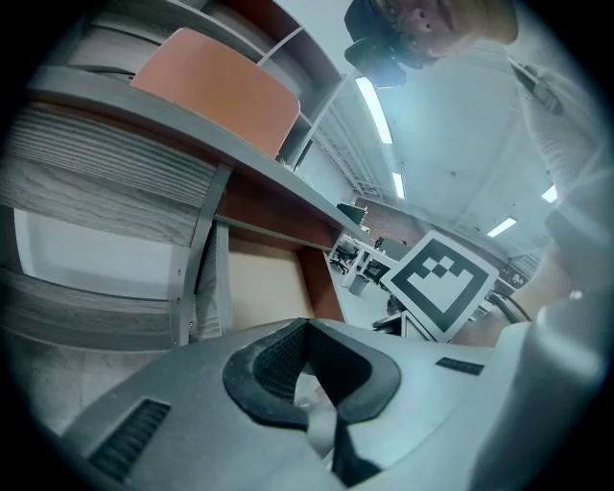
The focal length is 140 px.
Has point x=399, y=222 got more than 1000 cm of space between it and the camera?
nope

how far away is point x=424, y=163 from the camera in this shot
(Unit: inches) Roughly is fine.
86 in

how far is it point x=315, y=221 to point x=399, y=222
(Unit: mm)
5150 mm

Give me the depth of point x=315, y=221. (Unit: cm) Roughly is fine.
21 cm

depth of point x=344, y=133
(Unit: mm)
2467 mm

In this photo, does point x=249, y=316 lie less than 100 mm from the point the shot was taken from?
nope

